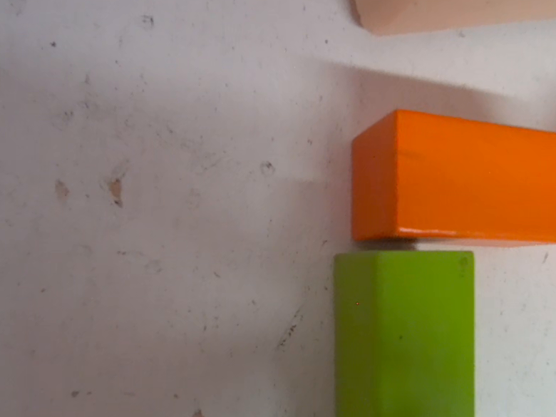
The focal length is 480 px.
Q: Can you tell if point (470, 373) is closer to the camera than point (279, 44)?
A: Yes.
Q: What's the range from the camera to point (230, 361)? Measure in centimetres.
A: 13.1
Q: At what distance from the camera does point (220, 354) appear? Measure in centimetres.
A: 13.1
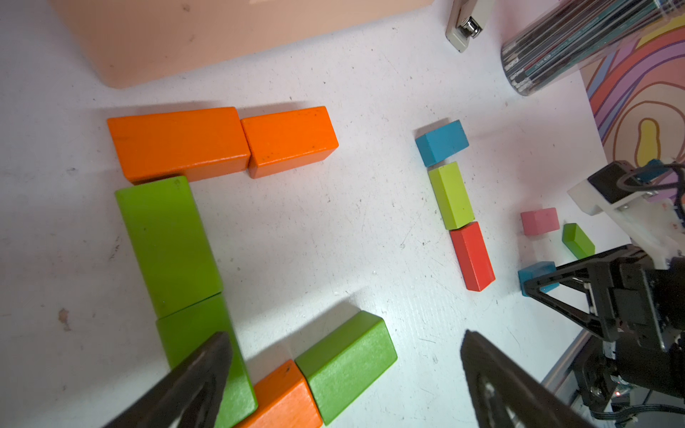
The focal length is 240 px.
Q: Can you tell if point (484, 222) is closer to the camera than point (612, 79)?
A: Yes.
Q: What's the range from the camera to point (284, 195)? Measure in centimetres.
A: 17.1
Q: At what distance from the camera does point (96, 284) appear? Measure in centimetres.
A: 12.2
